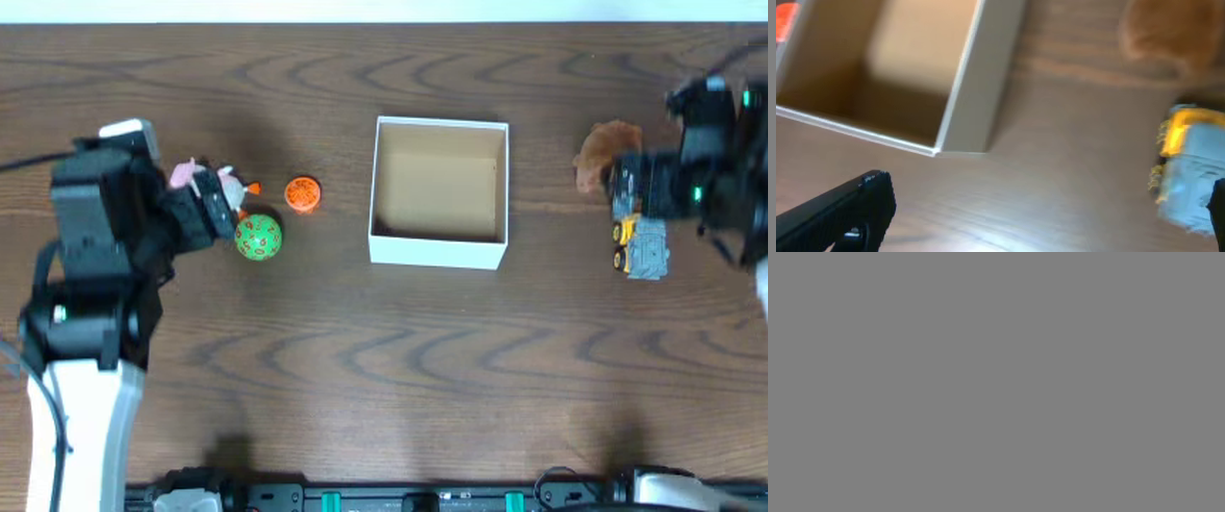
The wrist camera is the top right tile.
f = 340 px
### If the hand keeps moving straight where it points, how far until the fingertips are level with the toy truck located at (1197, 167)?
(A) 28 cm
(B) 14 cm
B

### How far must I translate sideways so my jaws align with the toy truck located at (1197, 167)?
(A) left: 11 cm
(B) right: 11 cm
B

